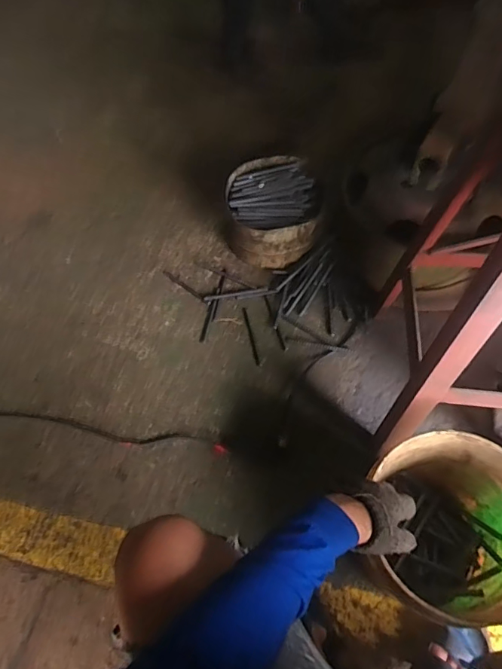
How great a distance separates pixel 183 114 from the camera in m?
1.730

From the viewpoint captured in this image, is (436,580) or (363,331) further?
(363,331)

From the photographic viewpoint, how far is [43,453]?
110.8 cm

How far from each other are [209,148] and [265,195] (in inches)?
22.61

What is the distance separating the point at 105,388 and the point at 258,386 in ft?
1.313

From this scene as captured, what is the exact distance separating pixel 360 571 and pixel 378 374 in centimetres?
46.1

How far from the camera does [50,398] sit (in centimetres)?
117.4

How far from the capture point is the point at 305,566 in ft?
1.547

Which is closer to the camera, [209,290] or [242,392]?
[242,392]

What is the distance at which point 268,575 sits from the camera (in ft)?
1.521

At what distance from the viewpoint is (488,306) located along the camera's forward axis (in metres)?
0.654

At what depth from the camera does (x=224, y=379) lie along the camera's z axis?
1190 millimetres

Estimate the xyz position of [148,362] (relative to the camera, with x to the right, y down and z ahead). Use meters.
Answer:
(-0.275, 0.076, 1.222)

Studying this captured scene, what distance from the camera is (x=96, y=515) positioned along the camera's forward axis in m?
1.039

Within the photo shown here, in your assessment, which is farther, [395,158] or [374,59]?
[374,59]

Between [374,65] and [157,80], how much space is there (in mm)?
835

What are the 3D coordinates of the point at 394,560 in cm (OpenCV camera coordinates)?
(28.1, 44.3, 88.8)

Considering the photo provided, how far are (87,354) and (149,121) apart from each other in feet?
3.180

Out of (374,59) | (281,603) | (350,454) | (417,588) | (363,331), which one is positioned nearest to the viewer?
(281,603)

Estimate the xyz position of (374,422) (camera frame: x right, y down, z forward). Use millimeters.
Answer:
(304, 217, 1120)

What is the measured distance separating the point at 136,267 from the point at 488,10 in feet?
3.451

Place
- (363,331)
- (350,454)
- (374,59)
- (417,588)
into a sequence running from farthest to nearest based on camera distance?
(374,59) → (363,331) → (350,454) → (417,588)

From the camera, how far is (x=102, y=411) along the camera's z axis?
1148 millimetres
